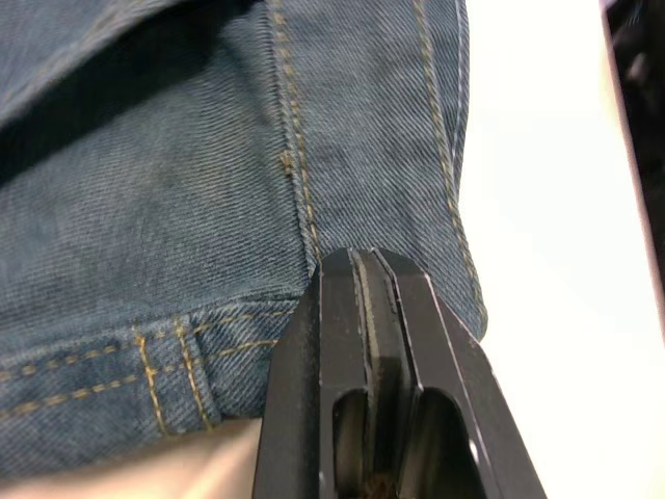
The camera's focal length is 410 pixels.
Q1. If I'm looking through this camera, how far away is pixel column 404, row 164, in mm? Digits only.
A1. 107

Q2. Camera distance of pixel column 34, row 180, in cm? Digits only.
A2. 9.9

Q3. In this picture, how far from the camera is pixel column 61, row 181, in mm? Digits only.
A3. 99

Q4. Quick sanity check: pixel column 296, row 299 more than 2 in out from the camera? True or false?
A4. True

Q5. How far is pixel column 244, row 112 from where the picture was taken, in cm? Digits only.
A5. 11.0

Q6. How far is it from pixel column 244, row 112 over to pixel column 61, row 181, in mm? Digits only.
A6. 48

